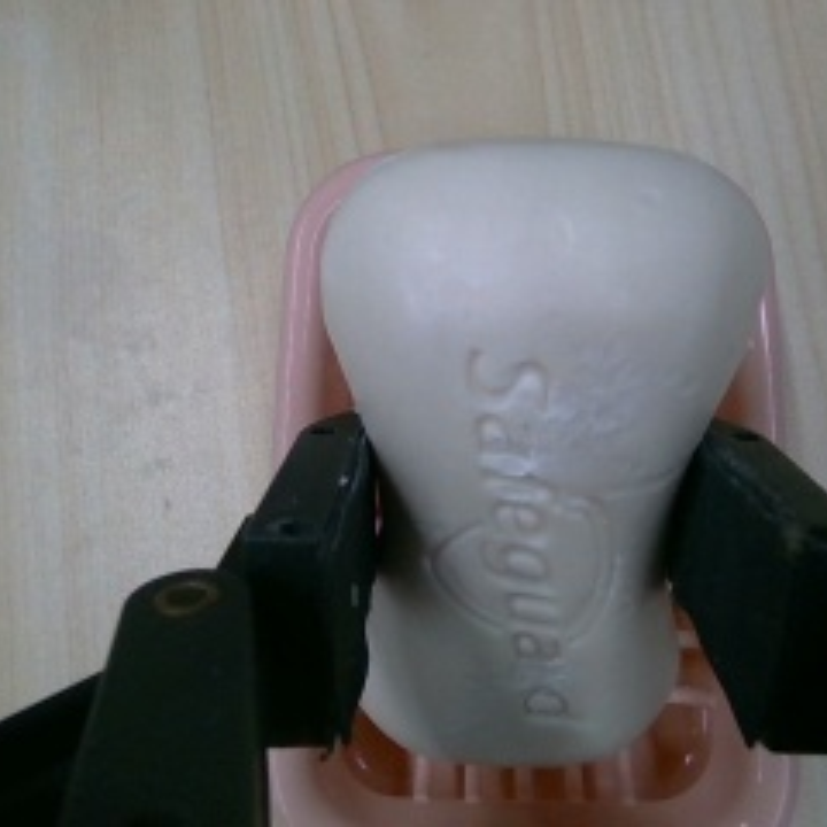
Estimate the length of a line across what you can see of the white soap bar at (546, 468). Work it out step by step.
Actual size ≈ 6.9 cm
Opposite edges: (546, 143), (546, 763)
Size in pixels = 763 - 143 = 620 px
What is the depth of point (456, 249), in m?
0.078
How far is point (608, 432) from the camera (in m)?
0.078
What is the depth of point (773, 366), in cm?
11.0
